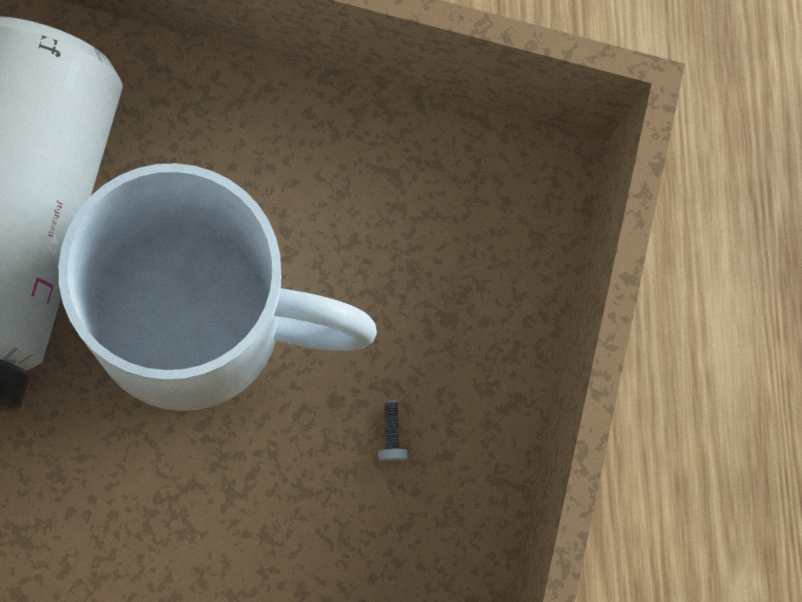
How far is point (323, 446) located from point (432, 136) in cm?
13.6

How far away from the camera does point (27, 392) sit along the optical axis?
55.9cm

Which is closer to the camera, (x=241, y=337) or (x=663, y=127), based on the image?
(x=663, y=127)

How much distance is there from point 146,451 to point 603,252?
7.59 inches

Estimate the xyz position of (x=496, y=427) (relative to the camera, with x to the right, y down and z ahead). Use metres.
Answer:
(0.038, 0.051, 0.574)

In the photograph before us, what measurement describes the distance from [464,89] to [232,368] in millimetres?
163

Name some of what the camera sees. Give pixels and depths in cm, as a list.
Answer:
- mug (188, 288): 56.9 cm

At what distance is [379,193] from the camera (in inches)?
23.15

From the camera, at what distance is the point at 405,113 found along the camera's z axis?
0.596 m

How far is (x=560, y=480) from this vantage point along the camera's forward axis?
1.689ft

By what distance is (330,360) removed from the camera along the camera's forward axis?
57.3 cm

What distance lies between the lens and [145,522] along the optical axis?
554mm

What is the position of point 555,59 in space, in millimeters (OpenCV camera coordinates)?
(57, -89, 531)

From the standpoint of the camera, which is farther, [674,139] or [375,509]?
[674,139]

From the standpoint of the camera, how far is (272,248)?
0.487 m

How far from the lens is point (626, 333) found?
512 mm

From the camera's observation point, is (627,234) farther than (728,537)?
No

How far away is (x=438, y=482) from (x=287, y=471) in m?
0.060
